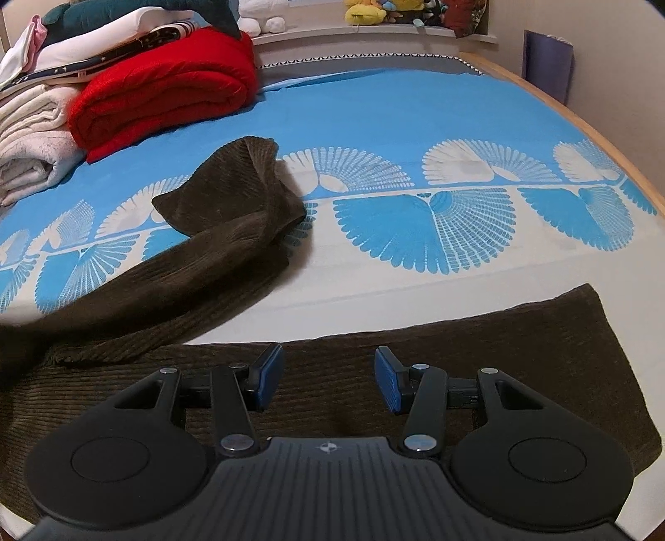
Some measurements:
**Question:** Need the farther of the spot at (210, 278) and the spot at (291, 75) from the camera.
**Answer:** The spot at (291, 75) is further.

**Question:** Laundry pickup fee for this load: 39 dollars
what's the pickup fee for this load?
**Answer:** 39 dollars

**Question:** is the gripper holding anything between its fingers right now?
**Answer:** No, it's empty

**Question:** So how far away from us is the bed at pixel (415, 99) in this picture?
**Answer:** Somewhere near 25.1 in.

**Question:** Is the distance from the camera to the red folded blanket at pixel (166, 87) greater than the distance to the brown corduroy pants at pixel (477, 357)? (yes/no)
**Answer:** yes

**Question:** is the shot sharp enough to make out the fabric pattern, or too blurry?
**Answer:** Sharp enough

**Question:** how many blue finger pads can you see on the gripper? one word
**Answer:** Two

